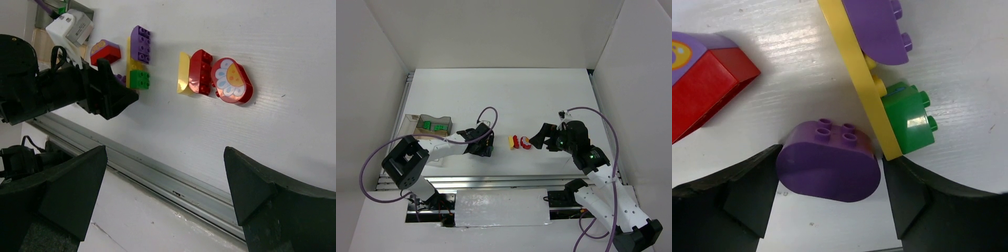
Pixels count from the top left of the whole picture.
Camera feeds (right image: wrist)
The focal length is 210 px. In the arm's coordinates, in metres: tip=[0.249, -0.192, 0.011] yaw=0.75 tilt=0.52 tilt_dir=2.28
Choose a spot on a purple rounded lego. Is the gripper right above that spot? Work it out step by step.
Purple rounded lego: pixel (828, 168)
Where the gripper would land: (831, 150)
Gap right in the picture ≈ 0.000 m
Gap up in the picture ≈ 0.004 m
Picture right, in the arm's axes = (cos(yaw), sin(yaw)) = (cos(0.75), sin(0.75)) = (0.732, 0.682)
Picture up, in the arm's axes = (-sin(yaw), cos(yaw)) = (-0.682, 0.732)
Move = gap right × picture right + gap up × picture up = 0.000 × (0.732, 0.682) + 0.004 × (-0.682, 0.732) = (-0.003, 0.003) m
Target = tip + move = (0.249, -0.192) + (-0.003, 0.003) = (0.246, -0.189) m
Length of the move = √((-0.003)² + 0.003²) = 0.004 m
Lined up (within 0.02 m)? 0.004 < 0.02, so yes
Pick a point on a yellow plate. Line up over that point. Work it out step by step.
Yellow plate: pixel (855, 68)
Where the gripper would land: (831, 150)
Gap right in the picture ≈ 0.013 m
Gap up in the picture ≈ 0.060 m
Picture right, in the arm's axes = (cos(yaw), sin(yaw)) = (cos(0.75), sin(0.75)) = (0.732, 0.682)
Picture up, in the arm's axes = (-sin(yaw), cos(yaw)) = (-0.682, 0.732)
Move = gap right × picture right + gap up × picture up = 0.013 × (0.732, 0.682) + 0.060 × (-0.682, 0.732) = (-0.031, 0.053) m
Target = tip + move = (0.249, -0.192) + (-0.031, 0.053) = (0.218, -0.139) m
Length of the move = √((-0.031)² + 0.053²) = 0.061 m
Lined up to begin with (within 0.02 m)? 0.061 ≥ 0.02, so no
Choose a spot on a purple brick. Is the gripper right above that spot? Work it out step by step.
Purple brick: pixel (874, 26)
Where the gripper would land: (831, 150)
Gap right in the picture ≈ 0.021 m
Gap up in the picture ≈ 0.079 m
Picture right, in the arm's axes = (cos(yaw), sin(yaw)) = (cos(0.75), sin(0.75)) = (0.732, 0.682)
Picture up, in the arm's axes = (-sin(yaw), cos(yaw)) = (-0.682, 0.732)
Move = gap right × picture right + gap up × picture up = 0.021 × (0.732, 0.682) + 0.079 × (-0.682, 0.732) = (-0.039, 0.072) m
Target = tip + move = (0.249, -0.192) + (-0.039, 0.072) = (0.210, -0.120) m
Length of the move = √((-0.039)² + 0.072²) = 0.082 m
Lined up (within 0.02 m)? 0.082 ≥ 0.02, so no
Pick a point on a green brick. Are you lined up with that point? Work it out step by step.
Green brick: pixel (908, 118)
Where the gripper would land: (831, 150)
Gap right in the picture ≈ 0.043 m
Gap up in the picture ≈ 0.034 m
Picture right, in the arm's axes = (cos(yaw), sin(yaw)) = (cos(0.75), sin(0.75)) = (0.732, 0.682)
Picture up, in the arm's axes = (-sin(yaw), cos(yaw)) = (-0.682, 0.732)
Move = gap right × picture right + gap up × picture up = 0.043 × (0.732, 0.682) + 0.034 × (-0.682, 0.732) = (0.008, 0.054) m
Target = tip + move = (0.249, -0.192) + (0.008, 0.054) = (0.257, -0.138) m
Length of the move = √(0.008² + 0.054²) = 0.055 m
Lined up (within 0.02 m)? 0.055 ≥ 0.02, so no
